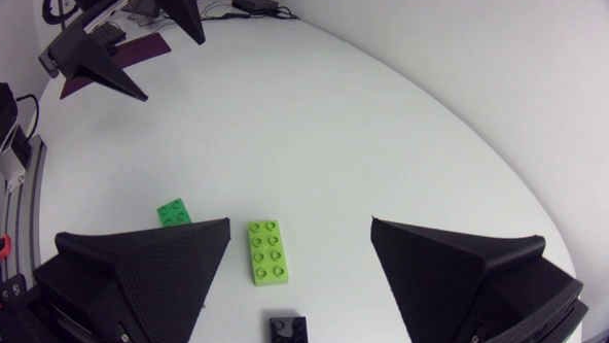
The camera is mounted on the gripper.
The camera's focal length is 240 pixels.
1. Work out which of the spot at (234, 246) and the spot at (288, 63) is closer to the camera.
spot at (234, 246)
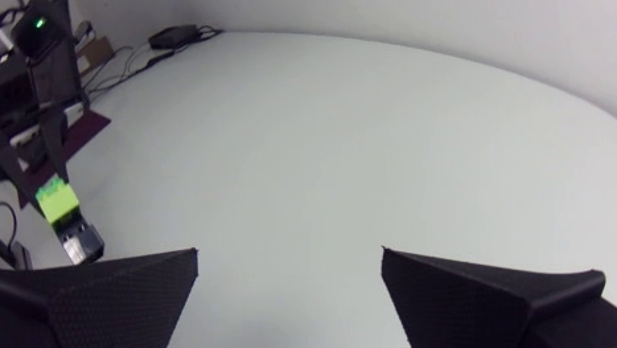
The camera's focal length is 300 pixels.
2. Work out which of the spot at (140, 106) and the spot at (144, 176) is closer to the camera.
spot at (144, 176)
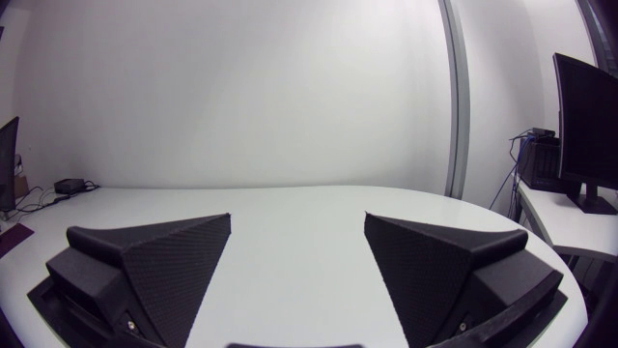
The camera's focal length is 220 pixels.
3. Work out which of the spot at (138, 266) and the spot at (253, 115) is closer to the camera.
spot at (138, 266)
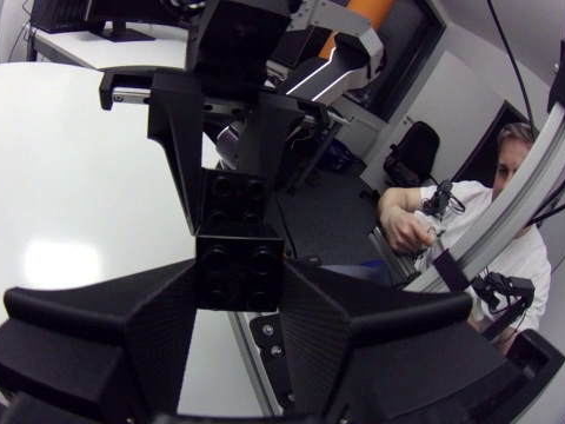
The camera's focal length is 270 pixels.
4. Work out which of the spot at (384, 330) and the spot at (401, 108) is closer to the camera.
spot at (384, 330)
